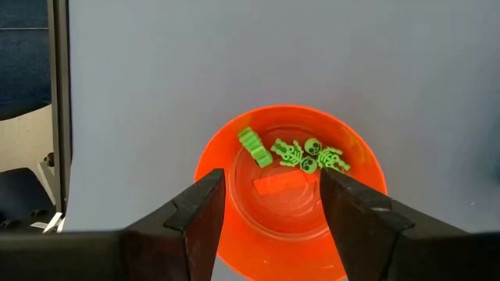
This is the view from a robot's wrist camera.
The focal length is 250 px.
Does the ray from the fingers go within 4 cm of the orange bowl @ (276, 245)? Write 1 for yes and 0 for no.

0

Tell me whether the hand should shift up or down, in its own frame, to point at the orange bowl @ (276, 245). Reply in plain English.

To aim directly at the orange bowl @ (276, 245), the end effector must shift, in its own frame, down.

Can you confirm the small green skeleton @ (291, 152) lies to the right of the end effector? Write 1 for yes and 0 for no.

1

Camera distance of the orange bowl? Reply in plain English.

The distance between the lens and the orange bowl is 19.4 cm.

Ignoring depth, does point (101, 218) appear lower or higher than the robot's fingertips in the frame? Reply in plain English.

In the frame, point (101, 218) appears lower than the robot's fingertips.

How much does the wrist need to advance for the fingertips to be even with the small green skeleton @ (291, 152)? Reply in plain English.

Looking down the gripper's axis, the fingertips are behind the small green skeleton @ (291, 152) by 7.2 cm.

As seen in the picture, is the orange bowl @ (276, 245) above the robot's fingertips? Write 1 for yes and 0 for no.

0.

